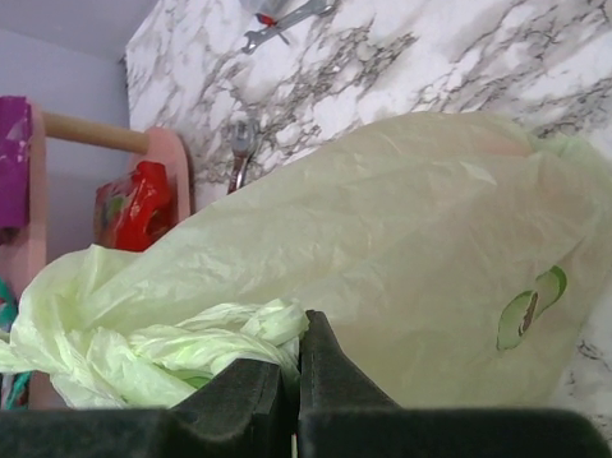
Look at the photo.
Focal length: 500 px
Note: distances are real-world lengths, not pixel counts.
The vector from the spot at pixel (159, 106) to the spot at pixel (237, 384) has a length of 73.2 cm.
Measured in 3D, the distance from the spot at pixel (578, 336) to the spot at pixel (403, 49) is 25.6 cm.
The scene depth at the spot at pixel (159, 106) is 76.0 cm.
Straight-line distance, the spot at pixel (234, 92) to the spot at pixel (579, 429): 60.4 cm.
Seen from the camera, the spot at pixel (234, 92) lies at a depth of 60.2 cm.
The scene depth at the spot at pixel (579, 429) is 3.2 cm.
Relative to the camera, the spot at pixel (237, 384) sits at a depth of 8.9 cm.
